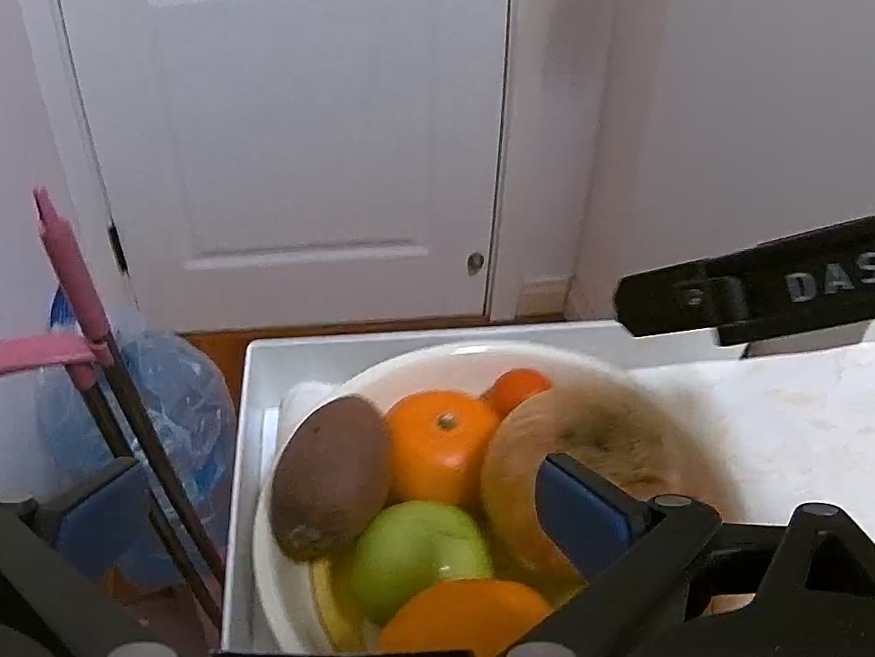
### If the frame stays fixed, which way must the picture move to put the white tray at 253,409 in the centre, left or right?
Right.

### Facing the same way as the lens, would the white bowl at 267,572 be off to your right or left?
Left.

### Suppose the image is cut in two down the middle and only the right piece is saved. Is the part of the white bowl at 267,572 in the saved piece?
No.

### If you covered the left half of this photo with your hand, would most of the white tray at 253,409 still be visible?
No.

